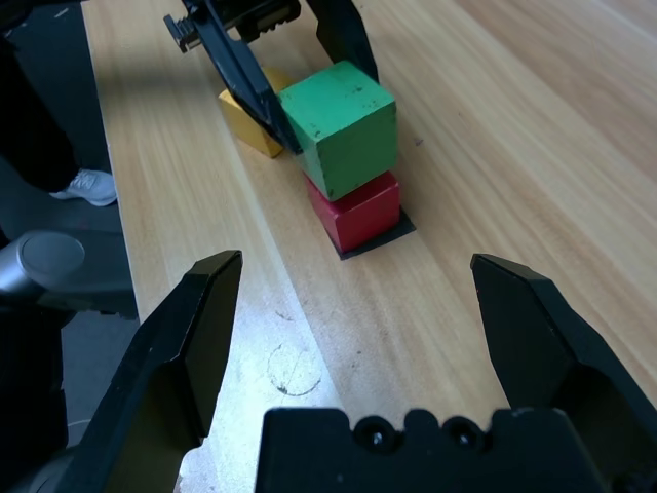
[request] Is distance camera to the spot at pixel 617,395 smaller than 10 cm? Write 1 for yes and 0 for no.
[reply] 1
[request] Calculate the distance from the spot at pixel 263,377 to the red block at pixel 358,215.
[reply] 10.2 cm
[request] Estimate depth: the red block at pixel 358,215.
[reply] 22.5 cm
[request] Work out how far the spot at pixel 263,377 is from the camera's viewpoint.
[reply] 21.6 cm
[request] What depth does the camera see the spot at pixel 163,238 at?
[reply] 27.4 cm
